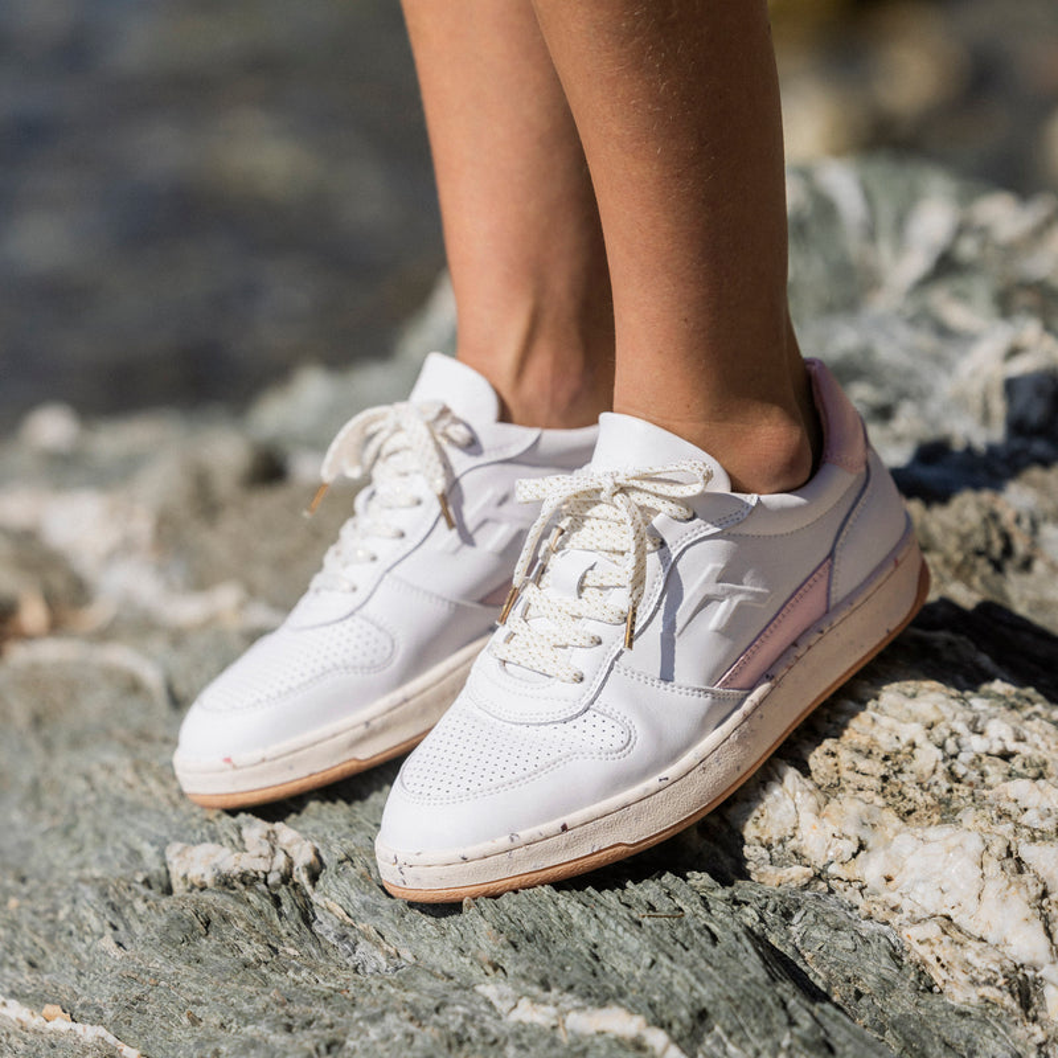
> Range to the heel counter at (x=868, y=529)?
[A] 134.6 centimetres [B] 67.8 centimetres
[B]
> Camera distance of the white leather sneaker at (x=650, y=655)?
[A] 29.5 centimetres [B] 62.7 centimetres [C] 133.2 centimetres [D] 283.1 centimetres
[B]
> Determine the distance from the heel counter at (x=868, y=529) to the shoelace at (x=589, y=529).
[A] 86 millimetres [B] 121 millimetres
[B]
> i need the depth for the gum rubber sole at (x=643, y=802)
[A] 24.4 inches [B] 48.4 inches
[A]
